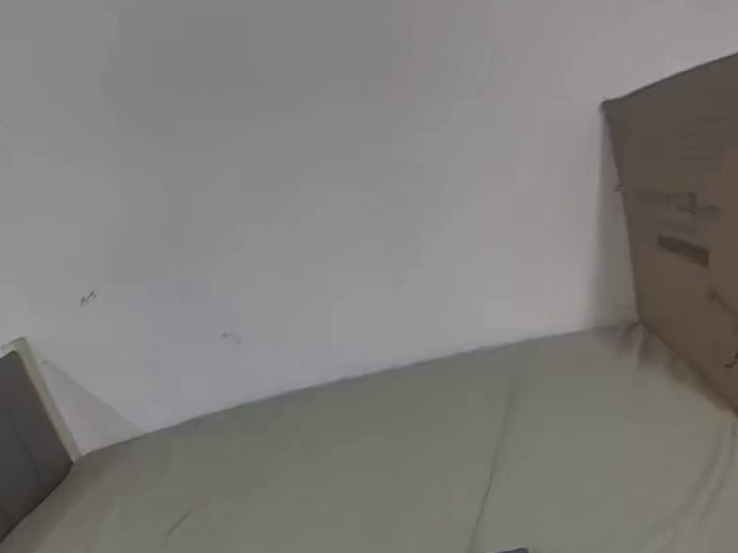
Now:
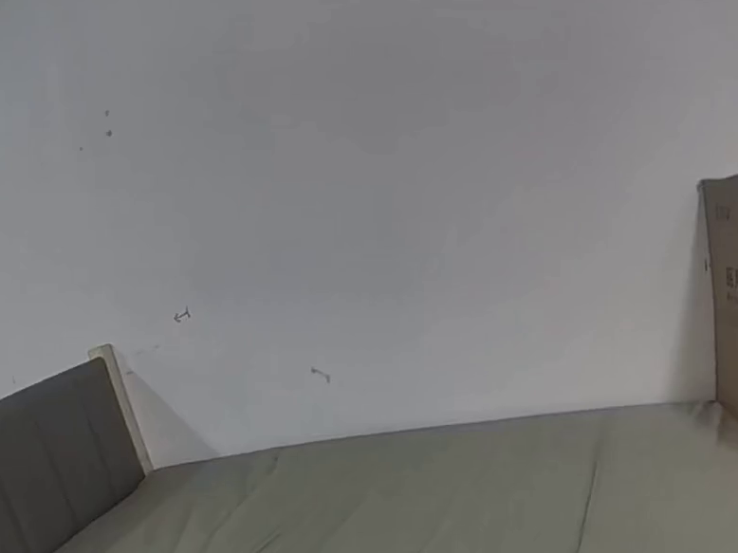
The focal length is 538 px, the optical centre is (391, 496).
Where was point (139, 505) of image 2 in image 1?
[68, 493]
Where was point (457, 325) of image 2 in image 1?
[364, 272]
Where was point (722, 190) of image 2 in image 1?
[623, 108]
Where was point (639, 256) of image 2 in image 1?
[546, 183]
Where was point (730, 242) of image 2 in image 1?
[636, 160]
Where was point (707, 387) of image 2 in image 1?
[628, 310]
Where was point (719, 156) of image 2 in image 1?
[623, 75]
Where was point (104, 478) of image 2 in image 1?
[31, 472]
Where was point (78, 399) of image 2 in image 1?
out of view
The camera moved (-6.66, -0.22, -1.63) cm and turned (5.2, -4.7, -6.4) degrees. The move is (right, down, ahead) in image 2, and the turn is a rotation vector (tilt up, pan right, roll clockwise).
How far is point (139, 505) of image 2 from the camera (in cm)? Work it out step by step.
In image 1: (68, 493)
Lens distortion: too large to triangulate
Estimated depth ≈ 119.5 cm
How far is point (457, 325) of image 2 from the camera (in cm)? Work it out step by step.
In image 1: (364, 272)
Lens distortion: too large to triangulate
Estimated depth ≈ 115.0 cm
